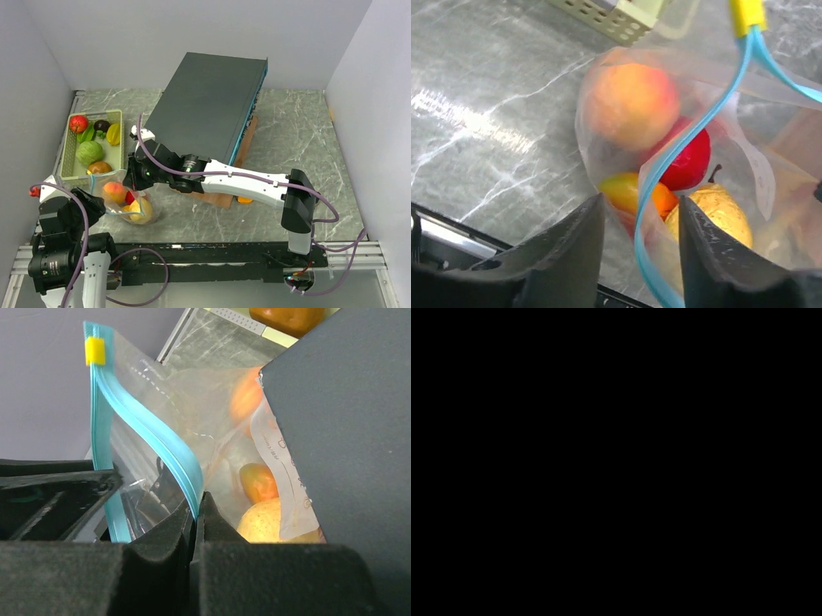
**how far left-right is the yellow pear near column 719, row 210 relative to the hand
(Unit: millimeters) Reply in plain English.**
52 millimetres to the right, roughly.

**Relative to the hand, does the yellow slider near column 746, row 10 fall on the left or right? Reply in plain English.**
Right, no doubt.

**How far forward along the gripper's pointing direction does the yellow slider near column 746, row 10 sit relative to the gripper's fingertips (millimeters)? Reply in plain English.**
Roughly 48 millimetres ahead of the tips.

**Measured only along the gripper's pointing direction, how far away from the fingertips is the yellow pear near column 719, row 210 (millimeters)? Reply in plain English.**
Something like 51 millimetres.

